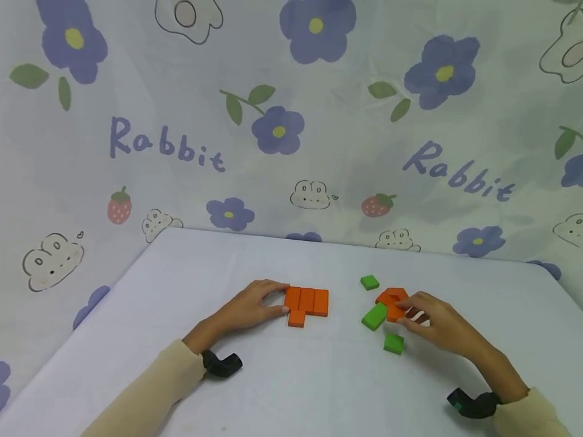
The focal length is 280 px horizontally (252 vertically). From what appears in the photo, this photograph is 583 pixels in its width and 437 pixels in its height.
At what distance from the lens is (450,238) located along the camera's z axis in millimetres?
674

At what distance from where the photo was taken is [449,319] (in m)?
0.412

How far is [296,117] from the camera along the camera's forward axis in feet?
1.784

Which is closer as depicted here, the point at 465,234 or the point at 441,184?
the point at 441,184

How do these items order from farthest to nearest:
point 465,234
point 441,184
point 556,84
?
point 465,234 → point 441,184 → point 556,84

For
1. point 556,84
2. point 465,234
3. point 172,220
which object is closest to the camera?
point 556,84

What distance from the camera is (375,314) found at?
537 mm

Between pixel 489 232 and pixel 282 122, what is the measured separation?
1.832 ft

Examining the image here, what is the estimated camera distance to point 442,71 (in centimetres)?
44.3

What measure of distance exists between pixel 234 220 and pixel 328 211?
243 mm

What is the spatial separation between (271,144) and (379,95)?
0.232 meters

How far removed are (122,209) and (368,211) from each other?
0.523 m

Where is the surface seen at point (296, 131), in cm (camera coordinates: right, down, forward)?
(1.1, -19.3, 56.0)

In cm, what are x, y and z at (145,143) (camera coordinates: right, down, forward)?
(-29.5, -17.0, 59.7)

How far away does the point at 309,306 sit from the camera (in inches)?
21.79

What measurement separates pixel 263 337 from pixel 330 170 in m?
0.387

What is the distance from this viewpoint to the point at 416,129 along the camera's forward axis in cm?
51.0

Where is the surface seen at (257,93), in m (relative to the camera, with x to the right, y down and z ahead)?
(-0.062, -0.257, 0.524)

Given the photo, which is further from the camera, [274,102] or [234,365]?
[274,102]

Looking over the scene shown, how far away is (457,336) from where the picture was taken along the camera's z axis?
401 millimetres

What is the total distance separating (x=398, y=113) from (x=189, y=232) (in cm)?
59.4

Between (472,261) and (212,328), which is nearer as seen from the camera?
(212,328)

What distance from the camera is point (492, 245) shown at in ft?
2.188
